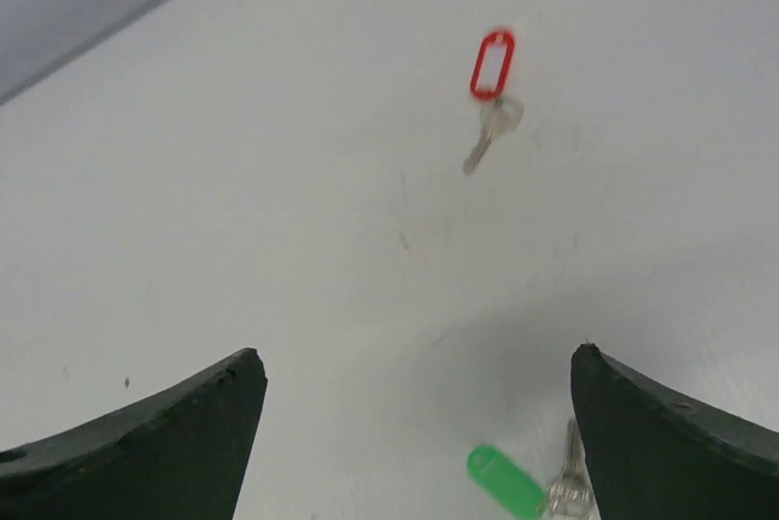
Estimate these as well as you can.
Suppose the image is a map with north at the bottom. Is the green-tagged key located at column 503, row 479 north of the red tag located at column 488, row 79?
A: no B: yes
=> B
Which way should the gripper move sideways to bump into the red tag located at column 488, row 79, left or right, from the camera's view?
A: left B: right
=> B
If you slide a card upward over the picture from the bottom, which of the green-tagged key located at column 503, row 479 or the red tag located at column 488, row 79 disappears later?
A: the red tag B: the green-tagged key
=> A
